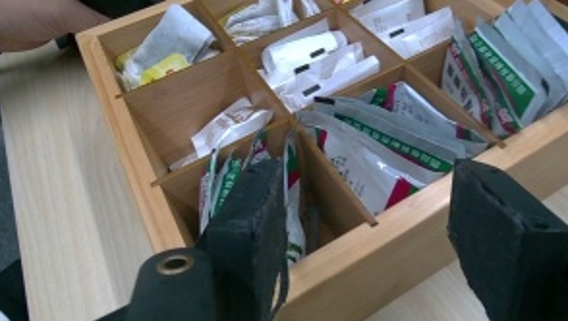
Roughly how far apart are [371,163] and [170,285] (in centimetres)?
14.0

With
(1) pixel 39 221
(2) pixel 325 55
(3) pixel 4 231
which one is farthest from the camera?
(3) pixel 4 231

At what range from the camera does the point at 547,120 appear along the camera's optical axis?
18.0 centimetres

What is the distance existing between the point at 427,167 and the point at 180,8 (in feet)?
0.610

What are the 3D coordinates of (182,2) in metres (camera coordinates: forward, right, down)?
(0.292, -0.067, -0.106)

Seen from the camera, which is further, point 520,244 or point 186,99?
point 186,99

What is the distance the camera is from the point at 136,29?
28.9 cm

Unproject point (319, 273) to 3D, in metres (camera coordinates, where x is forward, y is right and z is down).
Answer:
(0.155, 0.014, 0.042)

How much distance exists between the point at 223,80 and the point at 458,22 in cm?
13.8

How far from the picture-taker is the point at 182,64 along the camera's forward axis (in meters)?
0.268

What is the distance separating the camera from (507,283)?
71 mm

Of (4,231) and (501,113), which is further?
(4,231)

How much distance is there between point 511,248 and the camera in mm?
70

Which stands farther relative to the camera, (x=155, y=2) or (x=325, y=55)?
(x=155, y=2)

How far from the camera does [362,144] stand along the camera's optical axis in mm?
194

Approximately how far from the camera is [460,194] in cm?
9.2

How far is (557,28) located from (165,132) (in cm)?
22.5

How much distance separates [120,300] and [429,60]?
0.713ft

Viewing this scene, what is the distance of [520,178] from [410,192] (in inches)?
2.29

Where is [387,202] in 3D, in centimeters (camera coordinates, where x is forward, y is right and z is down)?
(18.8, 4.8, 1.9)

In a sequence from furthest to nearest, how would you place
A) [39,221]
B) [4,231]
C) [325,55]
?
[4,231]
[39,221]
[325,55]

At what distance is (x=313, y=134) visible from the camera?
21.2 cm

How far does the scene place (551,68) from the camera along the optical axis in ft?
0.587
